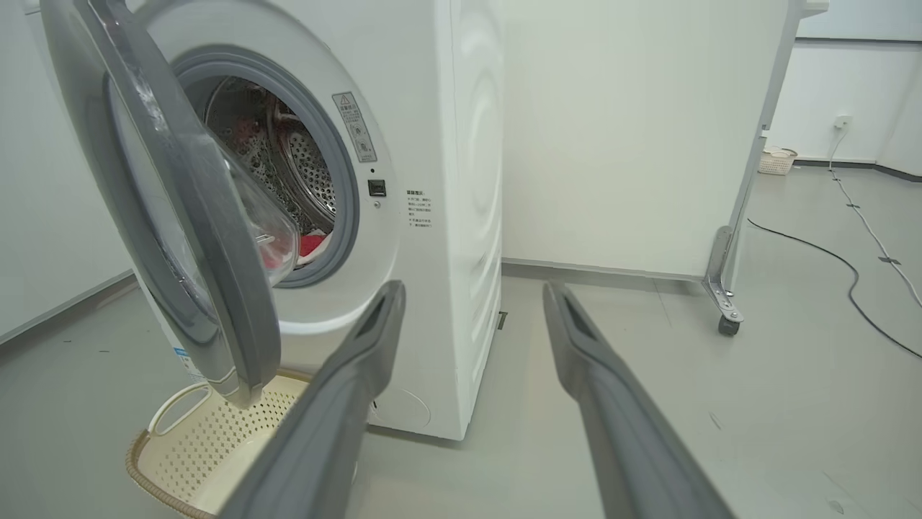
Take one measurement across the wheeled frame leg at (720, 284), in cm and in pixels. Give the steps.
Physical size ≈ 24.8 cm
Endpoints: (715, 239), (727, 335)
Size in the image = √((727 - 715)² + (335 - 239)²) = 97 px
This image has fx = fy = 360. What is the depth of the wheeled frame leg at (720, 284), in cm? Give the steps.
Distance from the camera = focal length × physical size / size in the image = 360 × 24.8 / 97 = 92.0 cm
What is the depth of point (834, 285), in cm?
105.8
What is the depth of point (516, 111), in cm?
86.2
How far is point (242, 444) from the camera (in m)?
0.615
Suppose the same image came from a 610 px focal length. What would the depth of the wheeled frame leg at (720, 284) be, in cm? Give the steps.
Distance from the camera = focal length × physical size / size in the image = 610 × 24.8 / 97 = 156.0 cm
